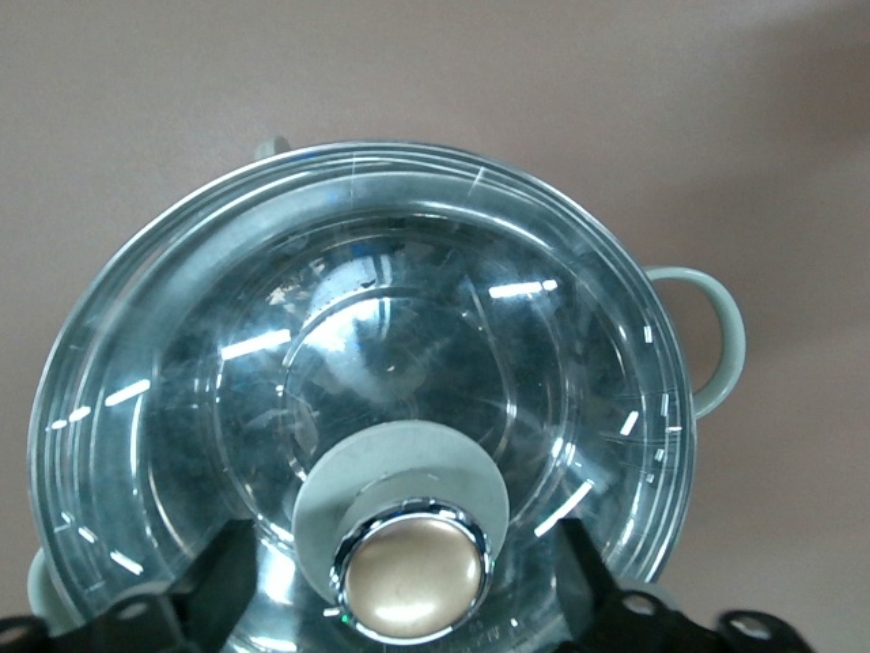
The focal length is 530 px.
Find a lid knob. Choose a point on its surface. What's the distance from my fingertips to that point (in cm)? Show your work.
Where the fingertips would meet: pixel (406, 531), depth ≈ 16.4 cm
Lid knob: pixel (412, 574), depth ≈ 13.8 cm
Forward = object depth - fingertip depth = 13.8 - 16.4 = -2.6 cm
Right of the fingertips ≈ 0.3 cm
Down from the fingertips ≈ 0.1 cm
Total distance = √(forward² + right² + down²) = √((-2.6)² + 0.3² + 0.1²) = 2.6 cm
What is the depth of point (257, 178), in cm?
16.9
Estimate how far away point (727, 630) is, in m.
0.096
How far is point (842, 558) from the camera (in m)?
0.401
